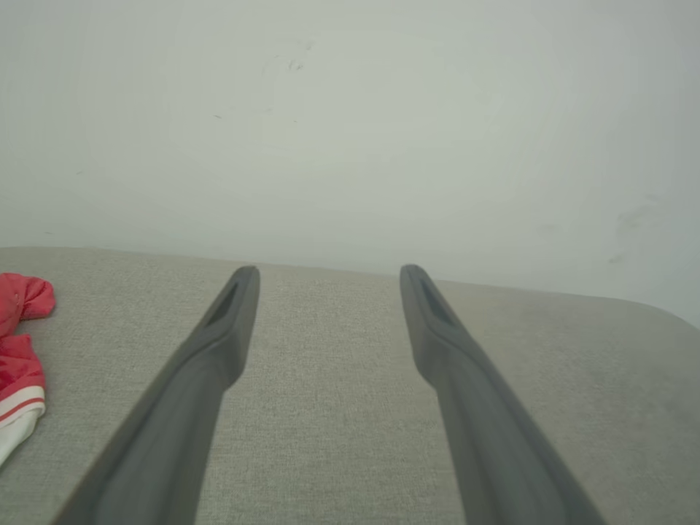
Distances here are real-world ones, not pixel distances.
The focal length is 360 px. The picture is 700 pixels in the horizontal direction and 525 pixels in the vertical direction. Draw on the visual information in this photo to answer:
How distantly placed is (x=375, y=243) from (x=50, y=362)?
509mm

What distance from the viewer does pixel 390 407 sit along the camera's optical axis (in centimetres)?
29.2

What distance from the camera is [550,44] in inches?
22.06

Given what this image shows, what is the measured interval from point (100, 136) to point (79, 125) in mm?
32

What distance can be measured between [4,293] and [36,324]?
0.04m

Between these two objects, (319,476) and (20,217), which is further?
(20,217)

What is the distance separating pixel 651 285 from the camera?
2.769 feet

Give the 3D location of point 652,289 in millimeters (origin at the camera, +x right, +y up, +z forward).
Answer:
(728, -66, 851)

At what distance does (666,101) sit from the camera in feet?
2.09

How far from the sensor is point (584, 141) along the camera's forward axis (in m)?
0.65

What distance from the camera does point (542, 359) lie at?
39.1cm

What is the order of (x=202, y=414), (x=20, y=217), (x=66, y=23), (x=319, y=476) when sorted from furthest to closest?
(x=20, y=217)
(x=66, y=23)
(x=319, y=476)
(x=202, y=414)

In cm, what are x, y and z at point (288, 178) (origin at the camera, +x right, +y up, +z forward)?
(-10.4, 14.2, 59.4)

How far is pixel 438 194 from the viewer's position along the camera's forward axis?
0.65 metres

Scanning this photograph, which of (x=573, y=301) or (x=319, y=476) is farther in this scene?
(x=573, y=301)

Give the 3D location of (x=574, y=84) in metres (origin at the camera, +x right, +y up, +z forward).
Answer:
(0.384, 0.306, 0.596)

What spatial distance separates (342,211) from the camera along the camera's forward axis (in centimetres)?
63.6

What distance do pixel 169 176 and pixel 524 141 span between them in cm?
61.2

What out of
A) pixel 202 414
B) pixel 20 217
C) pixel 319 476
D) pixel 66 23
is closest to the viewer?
pixel 202 414

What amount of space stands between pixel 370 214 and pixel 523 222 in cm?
31.2

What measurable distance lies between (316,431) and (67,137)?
22.52 inches

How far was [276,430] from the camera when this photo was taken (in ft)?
0.83
